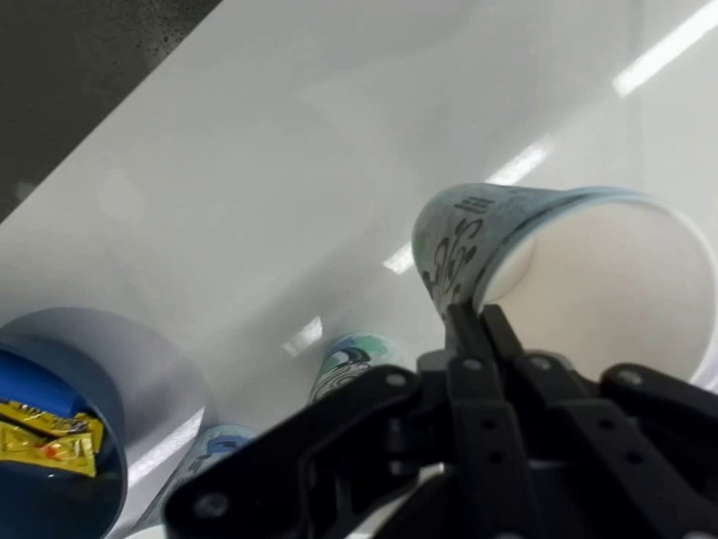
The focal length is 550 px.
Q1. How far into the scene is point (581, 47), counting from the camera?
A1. 0.322 metres

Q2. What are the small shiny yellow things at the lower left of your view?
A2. wrapped candies or snack packets

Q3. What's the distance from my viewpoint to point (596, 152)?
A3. 0.342 metres

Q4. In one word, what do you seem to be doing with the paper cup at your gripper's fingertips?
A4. grasping

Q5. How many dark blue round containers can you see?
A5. just one

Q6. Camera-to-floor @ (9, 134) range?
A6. 1.213 metres

